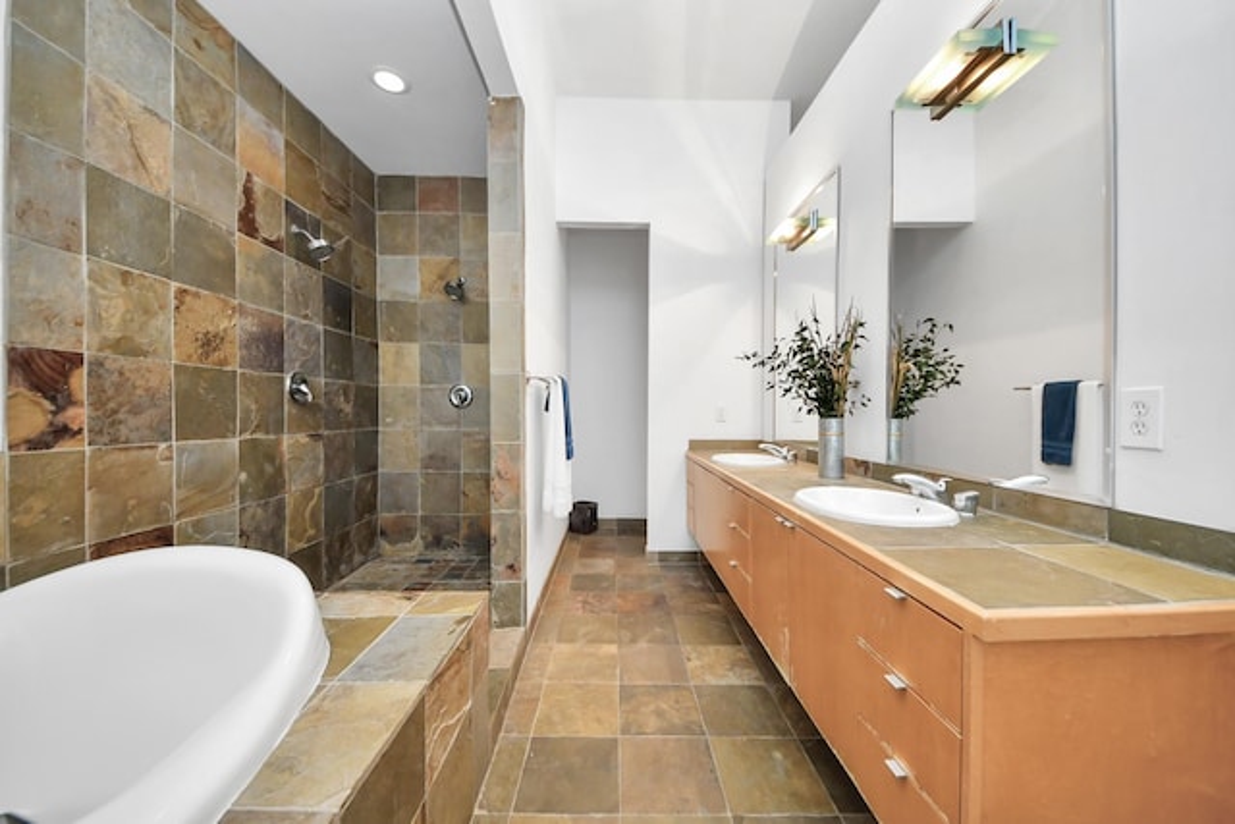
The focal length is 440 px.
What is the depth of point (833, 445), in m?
1.801
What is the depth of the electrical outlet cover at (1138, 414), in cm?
87.8
